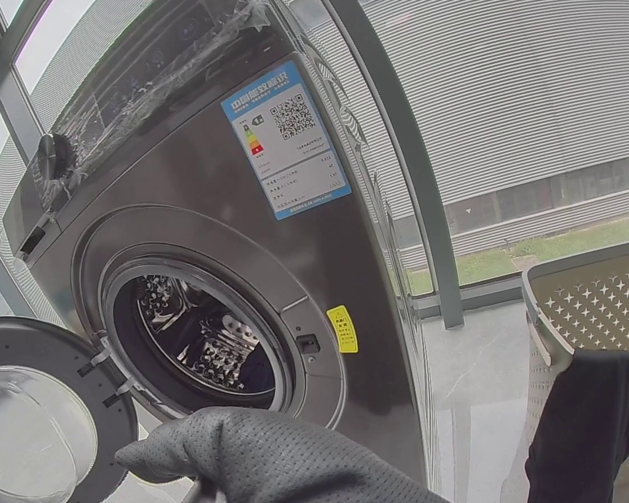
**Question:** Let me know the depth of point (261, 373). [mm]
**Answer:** 546mm

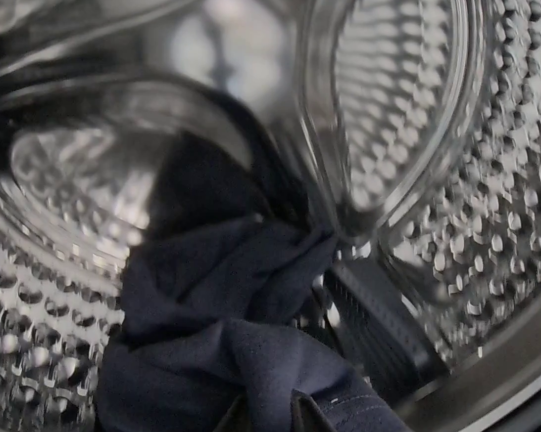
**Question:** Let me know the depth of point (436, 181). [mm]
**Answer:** 256mm

